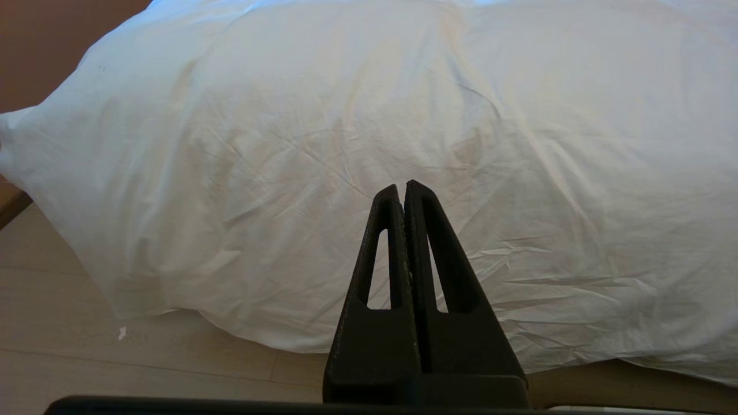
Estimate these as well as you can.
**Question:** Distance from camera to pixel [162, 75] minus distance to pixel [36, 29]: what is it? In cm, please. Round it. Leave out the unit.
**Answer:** -65

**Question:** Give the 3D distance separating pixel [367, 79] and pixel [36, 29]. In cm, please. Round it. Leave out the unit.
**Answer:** 124

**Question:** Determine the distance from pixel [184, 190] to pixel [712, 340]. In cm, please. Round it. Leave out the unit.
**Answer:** 65

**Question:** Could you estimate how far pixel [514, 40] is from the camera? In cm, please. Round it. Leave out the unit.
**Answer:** 46

